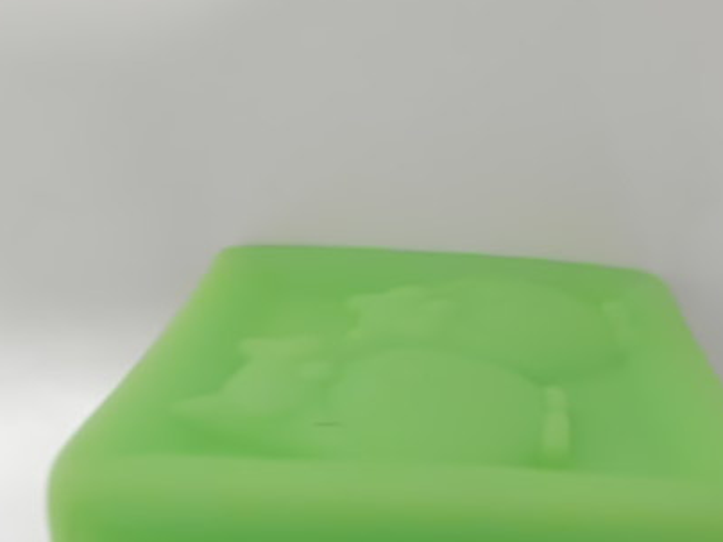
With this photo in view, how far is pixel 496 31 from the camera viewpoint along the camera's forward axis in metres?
0.10

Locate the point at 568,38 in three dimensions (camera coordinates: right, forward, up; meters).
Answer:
(0.023, 0.100, 0.026)

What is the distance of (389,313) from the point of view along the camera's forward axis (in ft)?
0.29

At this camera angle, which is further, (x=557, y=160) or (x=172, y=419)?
(x=557, y=160)

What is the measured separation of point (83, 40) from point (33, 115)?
0.01 meters

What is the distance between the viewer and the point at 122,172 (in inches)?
4.35

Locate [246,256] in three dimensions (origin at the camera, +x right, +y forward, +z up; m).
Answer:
(-0.013, 0.106, 0.002)

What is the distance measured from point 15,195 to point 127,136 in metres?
0.02

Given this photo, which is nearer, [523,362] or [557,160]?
[523,362]

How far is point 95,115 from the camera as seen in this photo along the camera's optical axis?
109 millimetres

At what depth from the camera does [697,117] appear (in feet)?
0.33

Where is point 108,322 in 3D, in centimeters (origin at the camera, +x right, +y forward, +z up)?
(-3.1, 11.6, -0.6)

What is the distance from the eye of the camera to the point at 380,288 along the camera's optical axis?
3.75 inches

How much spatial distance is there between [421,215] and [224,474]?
4.9 centimetres

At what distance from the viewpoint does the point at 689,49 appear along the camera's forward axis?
0.10m

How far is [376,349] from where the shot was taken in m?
0.08

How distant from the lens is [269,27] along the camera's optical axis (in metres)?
0.10

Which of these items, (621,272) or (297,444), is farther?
(621,272)

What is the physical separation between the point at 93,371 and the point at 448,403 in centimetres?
5.9
